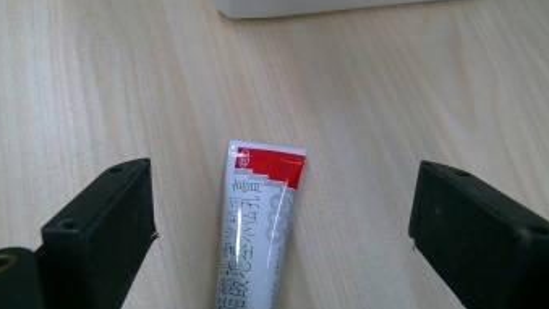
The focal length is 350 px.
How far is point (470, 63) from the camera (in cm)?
18.6
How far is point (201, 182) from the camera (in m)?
0.155
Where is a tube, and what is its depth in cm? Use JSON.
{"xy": [256, 241], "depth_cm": 13.4}
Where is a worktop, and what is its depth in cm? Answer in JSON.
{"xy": [392, 104], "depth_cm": 17.5}
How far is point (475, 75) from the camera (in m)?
0.184
